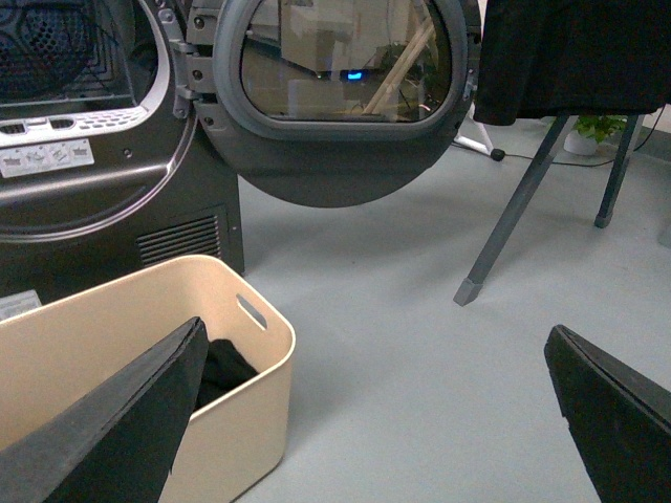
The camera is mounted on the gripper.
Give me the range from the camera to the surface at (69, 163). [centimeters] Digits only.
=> 66.6
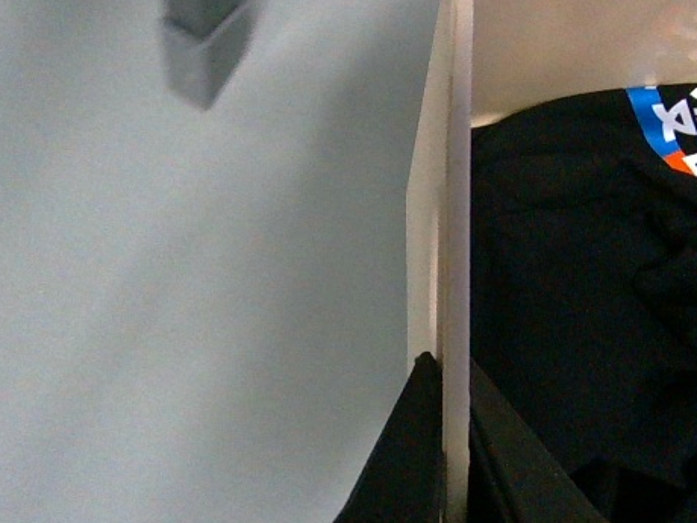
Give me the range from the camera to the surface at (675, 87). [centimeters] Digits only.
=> 27.0
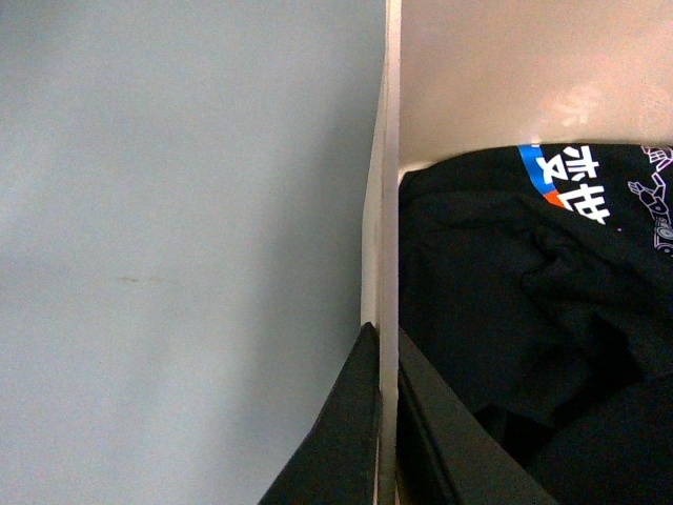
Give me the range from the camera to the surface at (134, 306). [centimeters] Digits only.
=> 30.7
